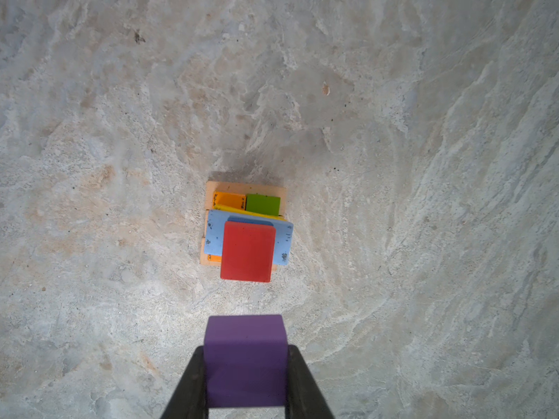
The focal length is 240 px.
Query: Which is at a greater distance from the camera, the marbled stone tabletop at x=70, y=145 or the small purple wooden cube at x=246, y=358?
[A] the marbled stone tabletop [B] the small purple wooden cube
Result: A
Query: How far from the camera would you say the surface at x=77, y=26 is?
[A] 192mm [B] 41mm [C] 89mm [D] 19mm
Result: A
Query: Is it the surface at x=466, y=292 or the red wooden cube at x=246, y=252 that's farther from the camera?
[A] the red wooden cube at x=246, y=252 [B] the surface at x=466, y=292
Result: B
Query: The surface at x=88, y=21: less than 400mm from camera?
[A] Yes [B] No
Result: A
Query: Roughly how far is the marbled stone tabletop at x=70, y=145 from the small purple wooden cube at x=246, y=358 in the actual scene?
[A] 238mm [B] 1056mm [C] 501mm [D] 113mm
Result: A
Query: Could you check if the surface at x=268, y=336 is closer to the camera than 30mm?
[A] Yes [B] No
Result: B
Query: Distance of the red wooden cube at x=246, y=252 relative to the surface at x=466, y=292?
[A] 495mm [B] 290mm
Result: B
